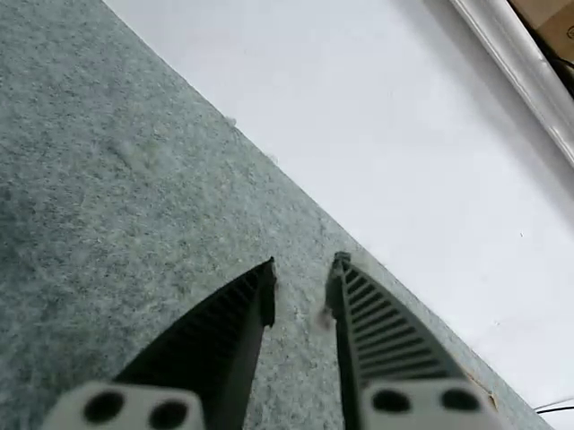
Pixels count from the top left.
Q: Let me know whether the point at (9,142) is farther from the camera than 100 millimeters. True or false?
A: True.
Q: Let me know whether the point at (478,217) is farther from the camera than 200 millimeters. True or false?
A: True.
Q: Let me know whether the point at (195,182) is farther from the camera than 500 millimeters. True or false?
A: False.
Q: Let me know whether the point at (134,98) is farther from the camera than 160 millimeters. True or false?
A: True.
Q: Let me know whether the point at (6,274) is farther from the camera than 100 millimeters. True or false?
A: True.
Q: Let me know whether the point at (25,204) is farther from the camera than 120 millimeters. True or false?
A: True.
